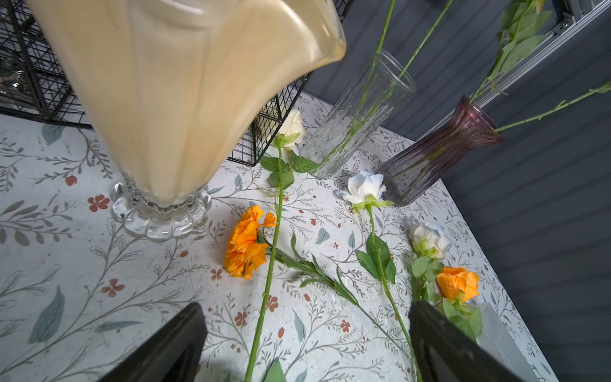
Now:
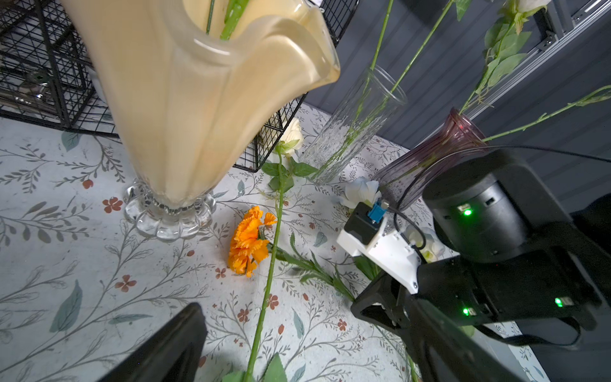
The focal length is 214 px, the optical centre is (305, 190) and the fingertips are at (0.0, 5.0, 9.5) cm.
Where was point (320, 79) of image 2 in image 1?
[323, 57]
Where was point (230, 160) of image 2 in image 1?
[224, 151]
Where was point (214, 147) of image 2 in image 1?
[202, 135]
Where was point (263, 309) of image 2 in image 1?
[261, 312]
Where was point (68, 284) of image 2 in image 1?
[49, 291]
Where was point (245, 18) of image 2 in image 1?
out of view
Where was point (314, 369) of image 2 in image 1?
[315, 374]
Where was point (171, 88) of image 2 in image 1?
[139, 65]
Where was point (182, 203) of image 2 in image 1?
[172, 200]
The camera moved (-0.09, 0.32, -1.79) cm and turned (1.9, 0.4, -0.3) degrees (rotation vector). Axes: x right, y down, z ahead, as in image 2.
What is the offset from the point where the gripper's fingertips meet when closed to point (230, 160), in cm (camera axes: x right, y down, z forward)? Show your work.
In image 1: (224, 151)
Lens distortion: small
Without the rotation = (224, 151) rotated by (-1.9, -0.4, 0.3) degrees = (223, 158)
Shift in x = 223 - 230 = -7 px, too small to triangulate
Estimated depth ~ 17.5 cm
Right of the camera ~ -6.1 cm
Down from the camera ~ -2.3 cm
From the fingertips = (right, down, depth) - fingertips = (-6.1, -2.3, 17.5) - (0.0, 5.0, 9.5) = (-6.1, -7.3, 8.0) cm
If I closed now, would that point be between the fingertips? no
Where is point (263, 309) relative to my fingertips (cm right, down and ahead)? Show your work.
In image 1: (261, 312)
Lens distortion: small
Without the rotation = (261, 312) rotated by (-1.9, -0.4, 0.3) degrees = (258, 322)
Shift in y = 322 - 309 = 13 px
Pixels from centre = 322 - 190 = 132 px
Depth = (focal length * move down - pixels from centre * move ahead) / shift = (214 * 0.32 - 132 * (-1.79)) / 13 = (68.48 - (-236.28)) / 13 = 304.76 / 13 = 23.4 cm
Right of the camera ~ -4.6 cm
Down from the camera ~ 12.2 cm
From the fingertips = (right, down, depth) - fingertips = (-4.6, 12.2, 23.4) - (0.0, 5.0, 9.5) = (-4.6, 7.2, 13.9) cm
If I closed now, would that point be between the fingertips? no
